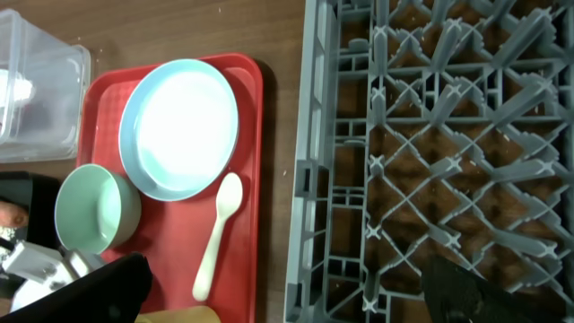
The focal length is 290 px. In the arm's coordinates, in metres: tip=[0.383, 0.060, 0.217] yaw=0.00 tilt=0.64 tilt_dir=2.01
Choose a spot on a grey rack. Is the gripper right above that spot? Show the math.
Grey rack: pixel (433, 85)
Spot straight below the gripper: (348, 223)
Offset right in the image: about 0.088 m
Offset up in the image: about 0.137 m
Image right, in the arm's axes = (cos(yaw), sin(yaw)) = (cos(0.00), sin(0.00)) = (1.000, 0.000)
Image up, in the arm's axes = (-sin(yaw), cos(yaw)) = (0.000, 1.000)
Move = offset right * image right + offset up * image up = 0.088 * (1.000, 0.000) + 0.137 * (0.000, 1.000) = (0.088, 0.137) m
Goal = tip + move = (0.383, 0.060) + (0.088, 0.137) = (0.471, 0.197) m
Distance to move = sqrt(0.088^2 + 0.137^2) = 0.163 m
Lined up (within 0.02 m)? 0.163 >= 0.02, so no
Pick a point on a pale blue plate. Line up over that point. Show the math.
Pale blue plate: pixel (180, 117)
Spot straight below the gripper: (348, 223)
Offset right in the image: about -0.221 m
Offset up in the image: about 0.133 m
Image right, in the arm's axes = (cos(yaw), sin(yaw)) = (cos(0.00), sin(0.00)) = (1.000, 0.000)
Image up, in the arm's axes = (-sin(yaw), cos(yaw)) = (0.000, 1.000)
Move = offset right * image right + offset up * image up = -0.221 * (1.000, 0.000) + 0.133 * (0.000, 1.000) = (-0.221, 0.133) m
Goal = tip + move = (0.383, 0.060) + (-0.221, 0.133) = (0.162, 0.193) m
Distance to move = sqrt((-0.221)^2 + 0.133^2) = 0.258 m
Lined up to begin with (within 0.02 m)? 0.258 >= 0.02, so no
